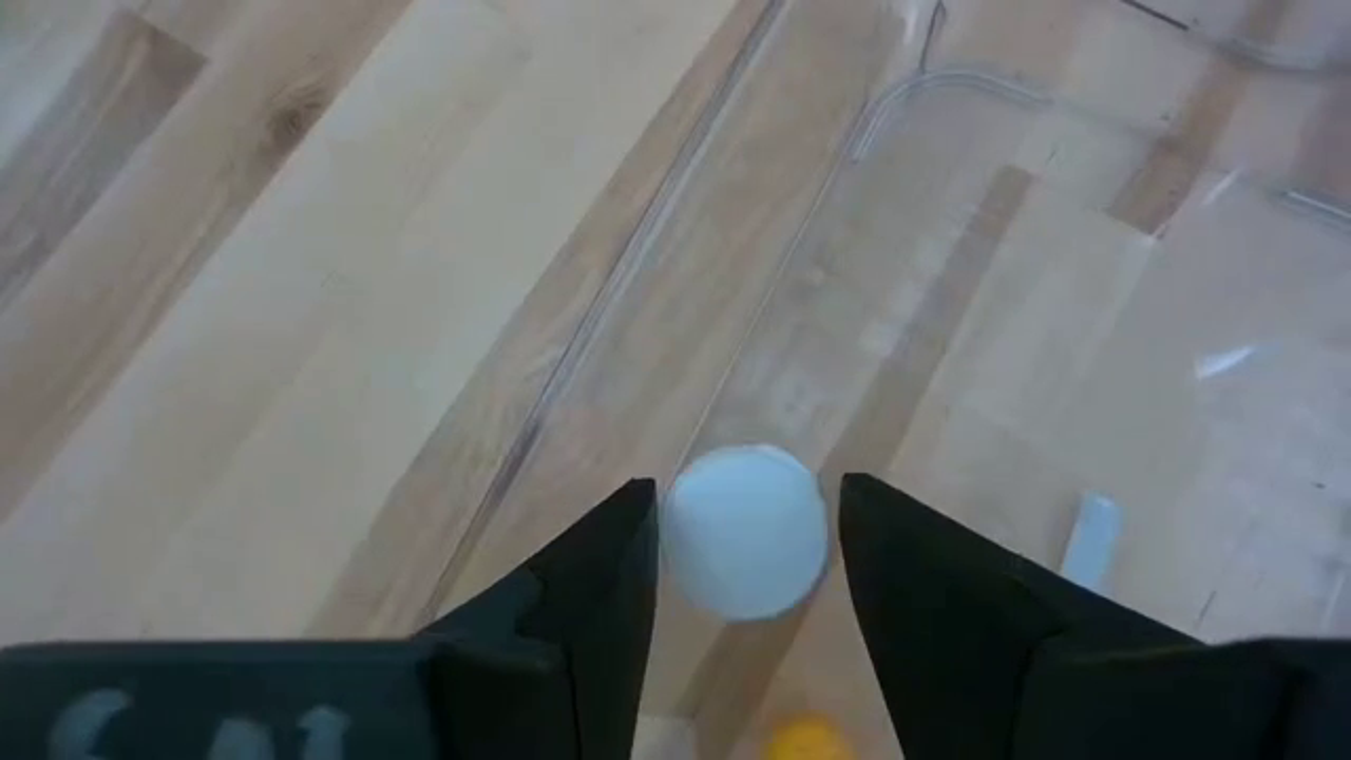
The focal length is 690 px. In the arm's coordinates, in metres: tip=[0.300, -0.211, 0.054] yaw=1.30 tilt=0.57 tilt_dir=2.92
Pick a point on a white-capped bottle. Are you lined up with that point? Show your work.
White-capped bottle: pixel (744, 530)
Where the gripper would land: (745, 506)
Offset right in the picture ≈ -0.001 m
Offset up in the picture ≈ -0.004 m
Picture right, in the arm's axes = (cos(yaw), sin(yaw)) = (cos(1.30), sin(1.30)) = (0.267, 0.964)
Picture up, in the arm's axes = (-sin(yaw), cos(yaw)) = (-0.964, 0.267)
Move = offset right × picture right + offset up × picture up = -0.001 × (0.267, 0.964) + (-0.004) × (-0.964, 0.267) = (0.004, -0.002) m
Target = tip + move = (0.300, -0.211) + (0.004, -0.002) = (0.304, -0.213) m
Length of the move = √(0.004² + (-0.002)²) = 0.004 m
Lined up (within 0.02 m)? 0.004 < 0.02, so yes
